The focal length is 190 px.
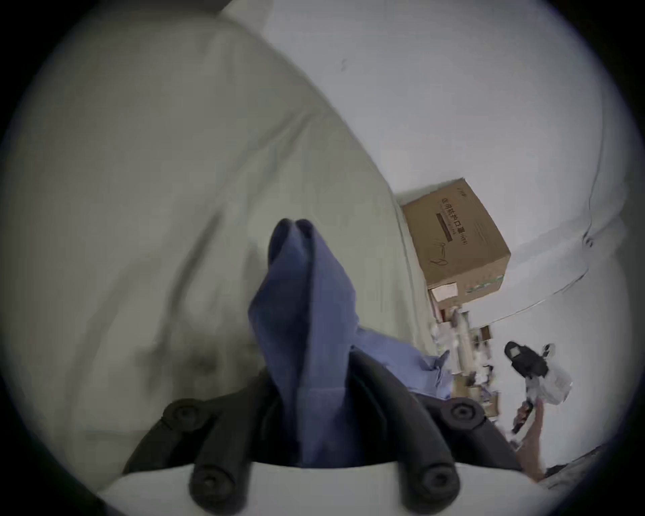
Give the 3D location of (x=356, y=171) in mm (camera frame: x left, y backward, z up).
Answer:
(-87, -454, 226)

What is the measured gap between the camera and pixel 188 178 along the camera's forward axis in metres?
0.094

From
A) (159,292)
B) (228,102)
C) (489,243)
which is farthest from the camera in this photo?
(489,243)

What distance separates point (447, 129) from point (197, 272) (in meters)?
1.206

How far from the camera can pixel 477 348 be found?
2.018 meters

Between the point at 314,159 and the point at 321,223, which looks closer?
the point at 321,223

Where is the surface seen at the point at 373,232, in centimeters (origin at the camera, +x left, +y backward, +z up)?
(-10.0, -36.5, 5.2)

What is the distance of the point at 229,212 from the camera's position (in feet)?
0.379

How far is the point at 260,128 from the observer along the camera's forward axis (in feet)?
0.559

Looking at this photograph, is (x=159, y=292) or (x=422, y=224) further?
(x=422, y=224)

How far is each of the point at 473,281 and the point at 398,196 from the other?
712mm

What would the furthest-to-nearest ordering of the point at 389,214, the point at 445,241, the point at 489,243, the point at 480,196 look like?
1. the point at 480,196
2. the point at 445,241
3. the point at 489,243
4. the point at 389,214

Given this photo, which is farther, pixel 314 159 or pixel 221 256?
pixel 314 159

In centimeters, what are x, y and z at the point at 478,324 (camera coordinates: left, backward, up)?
(-246.6, -225.3, -103.1)

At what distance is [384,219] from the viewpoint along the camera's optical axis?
0.509m

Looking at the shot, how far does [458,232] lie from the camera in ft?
2.892

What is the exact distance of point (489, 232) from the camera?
0.754 metres

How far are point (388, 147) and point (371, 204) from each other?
0.687 meters

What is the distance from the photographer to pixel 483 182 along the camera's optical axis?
957mm

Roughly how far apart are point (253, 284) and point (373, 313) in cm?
17.6

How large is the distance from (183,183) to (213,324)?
0.280 feet

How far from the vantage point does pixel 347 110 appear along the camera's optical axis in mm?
720

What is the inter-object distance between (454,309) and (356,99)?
5.656ft
